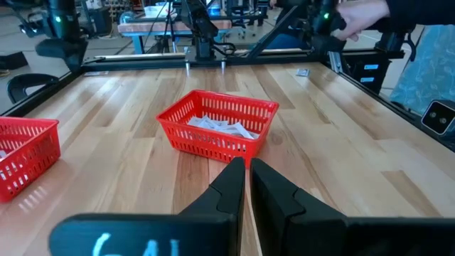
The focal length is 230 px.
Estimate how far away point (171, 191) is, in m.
0.277
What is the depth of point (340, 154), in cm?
33.5
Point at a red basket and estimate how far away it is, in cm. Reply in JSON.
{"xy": [215, 145], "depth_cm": 30.4}
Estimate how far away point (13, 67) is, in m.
2.642
